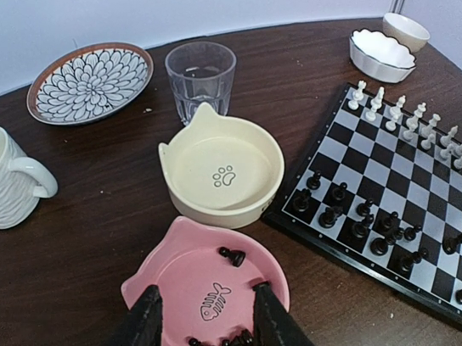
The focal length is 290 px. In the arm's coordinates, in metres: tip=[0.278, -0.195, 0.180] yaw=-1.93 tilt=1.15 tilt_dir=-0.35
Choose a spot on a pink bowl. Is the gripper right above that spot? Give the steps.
Pink bowl: at (208, 294)
Where the gripper would land: (212, 333)
Error right in the image ~ -0.003 m
Error up in the image ~ 0.036 m
Image right, in the arm's axes = (cos(yaw), sin(yaw)) = (cos(-1.93), sin(-1.93)) = (-0.352, -0.936)
Image up, in the arm's axes = (-sin(yaw), cos(yaw)) = (0.936, -0.352)
Move = error right * image right + error up * image up = -0.003 * (-0.352, -0.936) + 0.036 * (0.936, -0.352) = (0.035, -0.010) m
Target = tip + move = (0.278, -0.195) + (0.035, -0.010) = (0.313, -0.205) m
Distance to move = sqrt(0.035**2 + (-0.010)**2) = 0.036 m
Lined up (within 0.02 m)? 0.036 >= 0.02, so no
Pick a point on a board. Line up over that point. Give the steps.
Board: at (408, 181)
Where the gripper would land: (212, 333)
Error right in the image ~ 0.245 m
Error up in the image ~ 0.146 m
Image right, in the arm's axes = (cos(yaw), sin(yaw)) = (cos(-1.93), sin(-1.93)) = (-0.352, -0.936)
Image up, in the arm's axes = (-sin(yaw), cos(yaw)) = (0.936, -0.352)
Move = error right * image right + error up * image up = 0.245 * (-0.352, -0.936) + 0.146 * (0.936, -0.352) = (0.050, -0.281) m
Target = tip + move = (0.278, -0.195) + (0.050, -0.281) = (0.328, -0.476) m
Distance to move = sqrt(0.050**2 + (-0.281)**2) = 0.285 m
Lined up already (within 0.02 m)? 0.285 >= 0.02, so no
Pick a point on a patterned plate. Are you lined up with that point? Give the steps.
Patterned plate: at (98, 78)
Where the gripper would land: (212, 333)
Error right in the image ~ -0.186 m
Error up in the image ~ 0.363 m
Image right, in the arm's axes = (cos(yaw), sin(yaw)) = (cos(-1.93), sin(-1.93)) = (-0.352, -0.936)
Image up, in the arm's axes = (-sin(yaw), cos(yaw)) = (0.936, -0.352)
Move = error right * image right + error up * image up = -0.186 * (-0.352, -0.936) + 0.363 * (0.936, -0.352) = (0.405, 0.046) m
Target = tip + move = (0.278, -0.195) + (0.405, 0.046) = (0.683, -0.149) m
Distance to move = sqrt(0.405**2 + 0.046**2) = 0.408 m
Lined up (within 0.02 m)? 0.408 >= 0.02, so no
